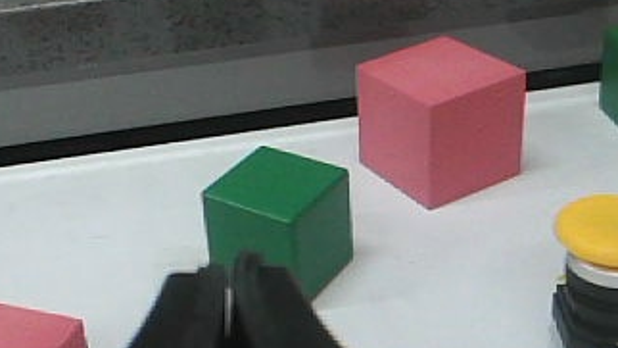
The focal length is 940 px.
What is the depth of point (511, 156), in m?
0.478
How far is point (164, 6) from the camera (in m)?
0.518
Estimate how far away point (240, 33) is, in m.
0.529
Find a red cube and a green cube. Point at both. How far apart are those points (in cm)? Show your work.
Red cube: at (440, 102), depth ~ 44.4 cm
Green cube: at (277, 204), depth ~ 39.9 cm
Gap in the image plane ~ 9.1 cm
Depth gap = 44.4 - 39.9 = 4.5 cm
Total distance = sqrt(gap in the image plane**2 + depth gap**2) = sqrt(9.1**2 + 4.5**2) = 10.2 cm
